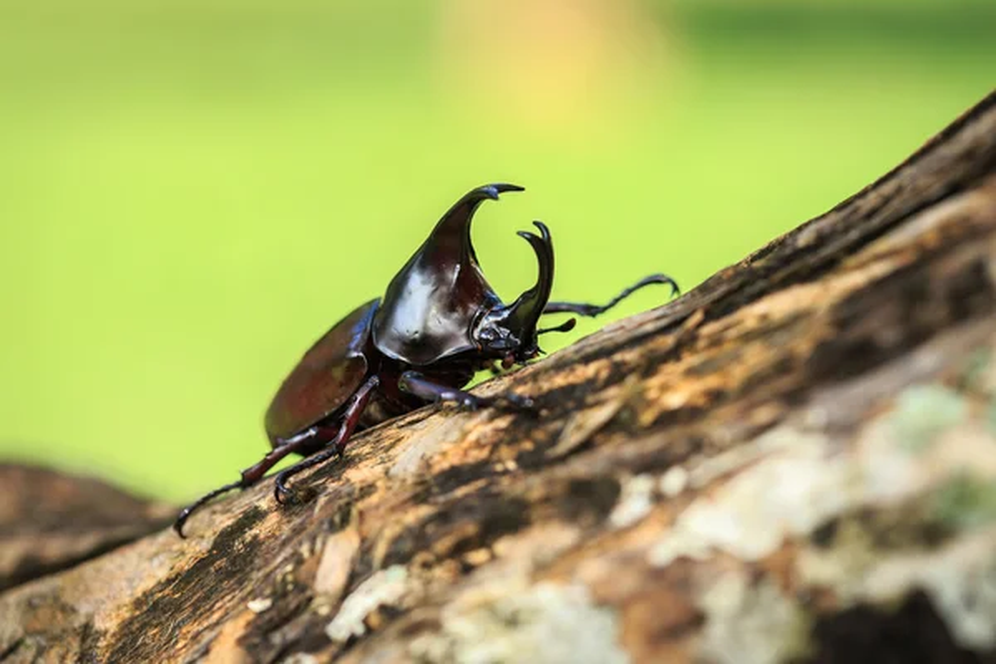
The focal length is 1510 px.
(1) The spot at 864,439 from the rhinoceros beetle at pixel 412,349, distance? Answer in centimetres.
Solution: 8.8 centimetres
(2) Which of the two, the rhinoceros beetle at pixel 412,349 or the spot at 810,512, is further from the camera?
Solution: the rhinoceros beetle at pixel 412,349
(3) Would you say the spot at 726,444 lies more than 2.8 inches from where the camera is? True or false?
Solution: true
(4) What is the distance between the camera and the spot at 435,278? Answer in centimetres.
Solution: 22.0 centimetres
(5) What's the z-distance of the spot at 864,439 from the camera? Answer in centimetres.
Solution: 14.6 centimetres
